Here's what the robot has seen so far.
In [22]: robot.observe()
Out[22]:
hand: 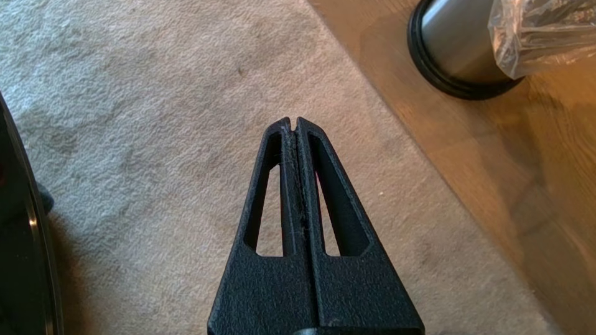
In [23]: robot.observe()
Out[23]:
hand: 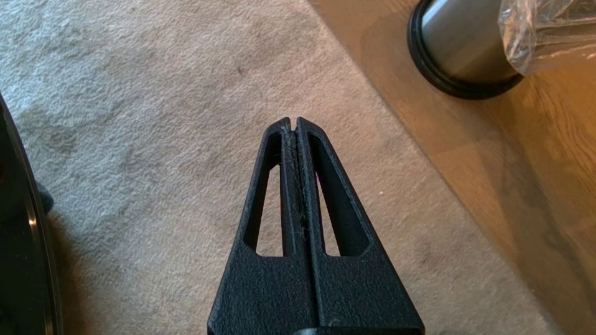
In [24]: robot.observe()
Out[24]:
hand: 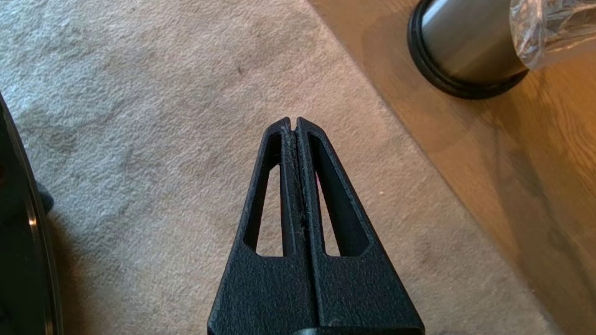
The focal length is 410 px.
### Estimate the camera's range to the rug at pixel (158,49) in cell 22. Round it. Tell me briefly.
Roughly 72 cm.

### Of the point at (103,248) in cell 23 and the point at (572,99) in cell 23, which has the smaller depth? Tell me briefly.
The point at (103,248) in cell 23, it seems.

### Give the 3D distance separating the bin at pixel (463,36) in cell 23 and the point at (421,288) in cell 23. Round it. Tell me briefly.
Just about 41 cm.

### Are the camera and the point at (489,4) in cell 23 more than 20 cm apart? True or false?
true

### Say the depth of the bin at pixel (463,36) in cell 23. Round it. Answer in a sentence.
The camera is 66 cm from the bin at pixel (463,36) in cell 23.

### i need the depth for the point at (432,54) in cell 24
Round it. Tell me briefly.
About 75 cm from the camera.

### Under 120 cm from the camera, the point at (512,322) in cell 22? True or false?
true

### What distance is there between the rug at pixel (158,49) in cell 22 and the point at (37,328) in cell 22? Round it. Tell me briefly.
59 cm

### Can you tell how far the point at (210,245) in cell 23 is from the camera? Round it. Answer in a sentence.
The camera is 67 cm from the point at (210,245) in cell 23.

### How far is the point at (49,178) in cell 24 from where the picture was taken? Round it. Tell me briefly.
Maybe 66 cm.

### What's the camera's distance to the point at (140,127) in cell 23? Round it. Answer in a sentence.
It's about 69 cm away.

